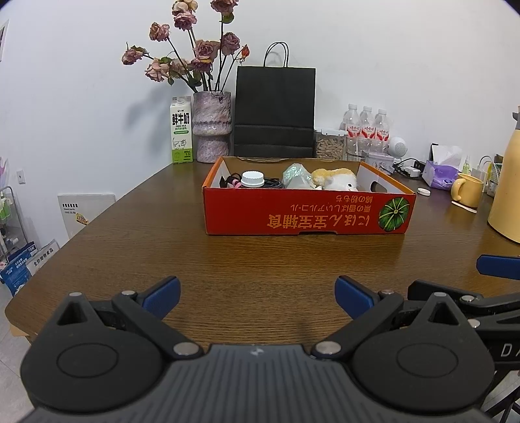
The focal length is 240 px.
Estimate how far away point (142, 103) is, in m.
0.825
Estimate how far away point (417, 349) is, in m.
0.050
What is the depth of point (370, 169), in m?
0.495
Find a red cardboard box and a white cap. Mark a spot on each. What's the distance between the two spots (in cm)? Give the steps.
Red cardboard box: at (242, 210), depth ≈ 33.5 cm
White cap: at (252, 178), depth ≈ 42.1 cm
Gap in the image plane ≈ 6.0 cm
Depth gap = 42.1 - 33.5 = 8.6 cm
Distance = √(gap in the image plane² + depth gap²) = √(6.0² + 8.6²) = 10.5 cm
